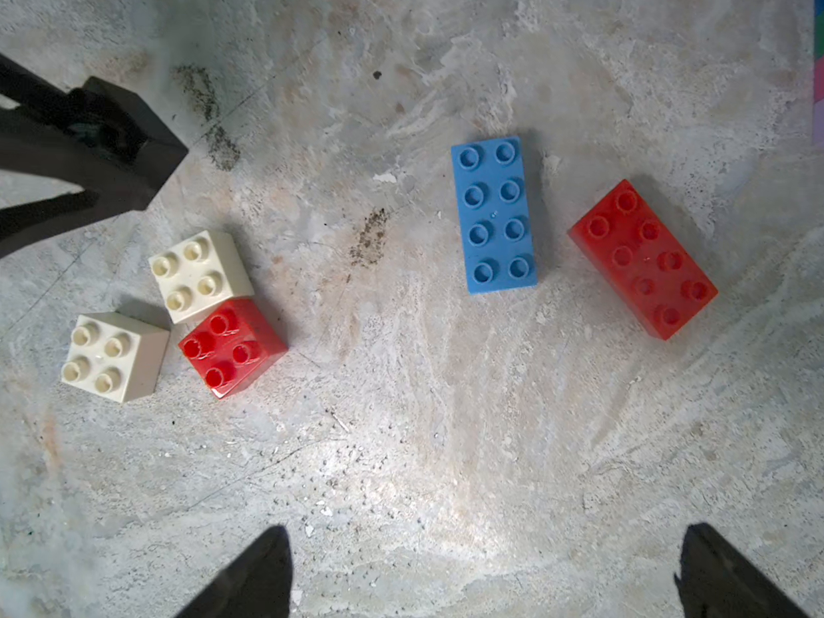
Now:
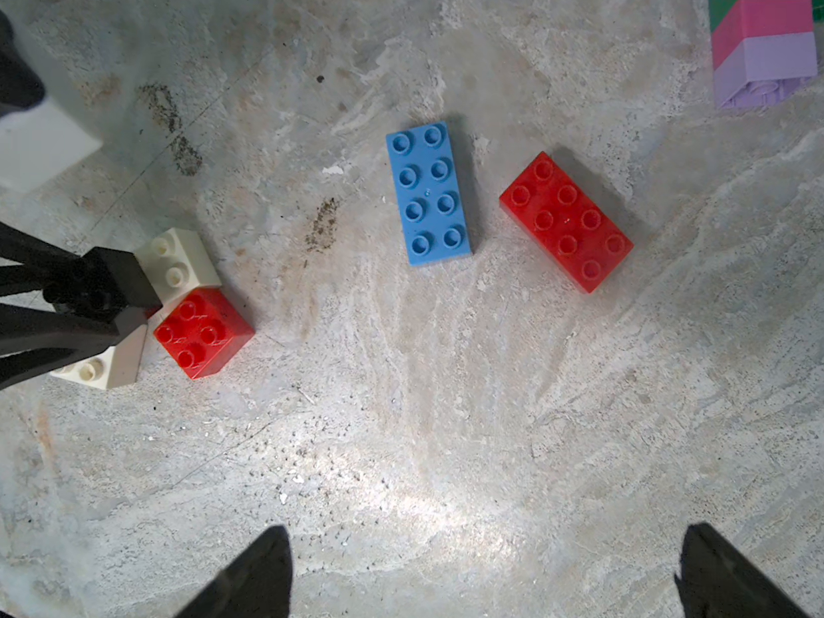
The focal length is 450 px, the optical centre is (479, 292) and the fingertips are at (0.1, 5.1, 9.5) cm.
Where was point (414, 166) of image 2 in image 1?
[482, 185]
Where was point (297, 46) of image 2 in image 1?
[354, 36]
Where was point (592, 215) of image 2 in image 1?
[677, 256]
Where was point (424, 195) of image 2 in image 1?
[491, 217]
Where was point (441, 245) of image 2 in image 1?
[506, 274]
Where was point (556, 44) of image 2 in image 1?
[641, 59]
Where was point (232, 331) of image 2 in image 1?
[266, 350]
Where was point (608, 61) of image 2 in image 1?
[698, 82]
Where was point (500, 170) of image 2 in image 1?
[570, 193]
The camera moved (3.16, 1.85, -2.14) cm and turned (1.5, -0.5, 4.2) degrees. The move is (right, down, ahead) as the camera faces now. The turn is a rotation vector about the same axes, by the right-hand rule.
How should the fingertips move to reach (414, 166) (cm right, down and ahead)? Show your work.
Match in image 1: (482, 185)
Lens distortion: small
Without the rotation = (482, 185) rotated by (-1.5, 0.5, -4.2) degrees = (479, 197)
Disparity in x = 479 − 414 = 65 px
Pixels from centre = 479 − 479 = 0 px
Depth = (focal length × move right − pixels from centre × move ahead) / disparity = (450 × 3.16 − 0 × (-2.14)) / 65 = (1422 − 0) / 65 = 1422 / 65 = 21.9 cm
Right of the camera ≈ -3.1 cm
Down from the camera ≈ -5.7 cm
Offset = (right, down, depth) − fingertips = (-3.1, -5.7, 21.9) − (0.1, 5.1, 9.5) = (-3.2, -10.8, 12.4) cm
Would closing now pinch that exact spot? no
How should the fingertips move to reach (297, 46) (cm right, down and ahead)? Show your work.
Match in image 1: (354, 36)
Lens distortion: small
Without the rotation = (354, 36) rotated by (-1.5, 0.5, -4.2) degrees = (342, 61)
Disparity in x = 342 − 297 = 45 px
Pixels from centre = 342 − 479 = -137 px
Depth = (focal length × move right − pixels from centre × move ahead) / disparity = (450 × 3.16 − (-137) × (-2.14)) / 45 = (1422 − 293.18) / 45 = 1128.82 / 45 = 25.1 cm
Right of the camera ≈ -10.2 cm
Down from the camera ≈ -12.8 cm
Offset = (right, down, depth) − fingertips = (-10.2, -12.8, 25.1) − (0.1, 5.1, 9.5) = (-10.3, -17.9, 15.6) cm
Would closing now pinch that exact spot? no
